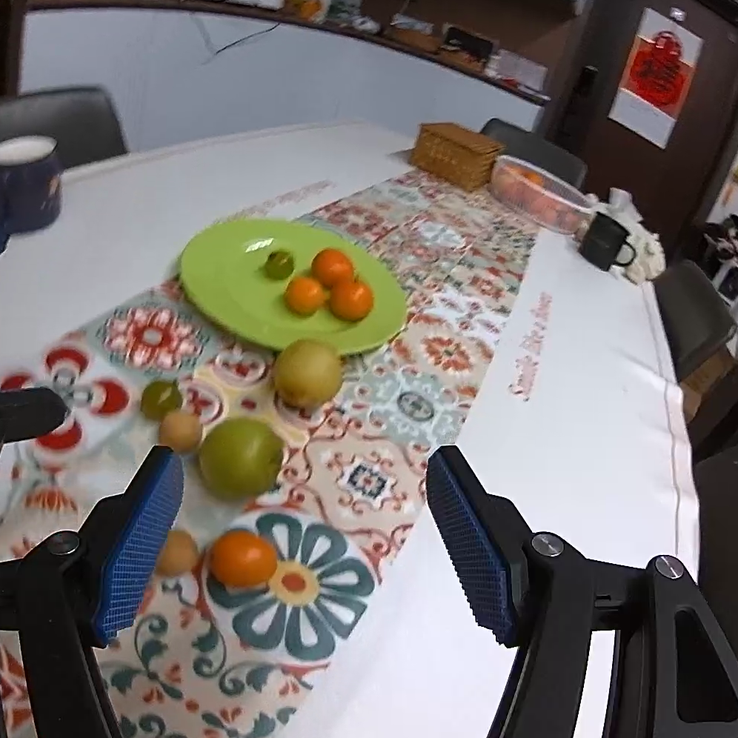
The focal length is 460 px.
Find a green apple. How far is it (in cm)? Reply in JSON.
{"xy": [241, 457], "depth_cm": 24.0}
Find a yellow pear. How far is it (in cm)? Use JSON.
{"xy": [307, 372], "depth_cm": 31.0}
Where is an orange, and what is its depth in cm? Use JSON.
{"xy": [243, 557], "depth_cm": 20.9}
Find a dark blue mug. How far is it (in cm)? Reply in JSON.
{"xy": [24, 183], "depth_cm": 38.6}
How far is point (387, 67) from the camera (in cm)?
180.9
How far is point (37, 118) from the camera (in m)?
0.542
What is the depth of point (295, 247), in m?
0.496
